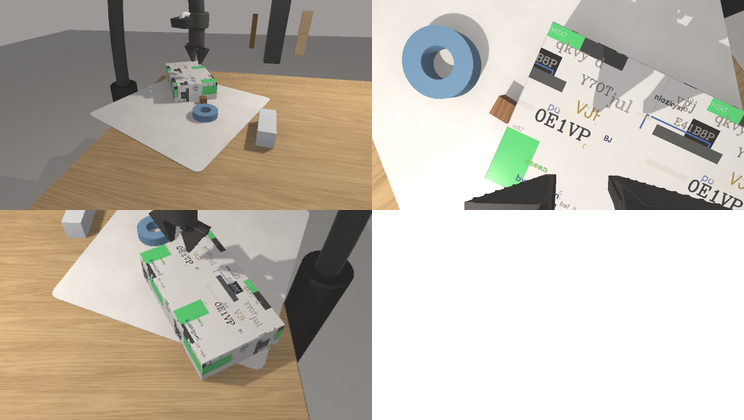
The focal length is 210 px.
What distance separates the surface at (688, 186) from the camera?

roughly 0.159 m

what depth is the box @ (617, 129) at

roughly 0.156 m

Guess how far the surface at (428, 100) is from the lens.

roughly 0.219 m

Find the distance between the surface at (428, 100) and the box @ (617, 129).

roughly 0.194 m

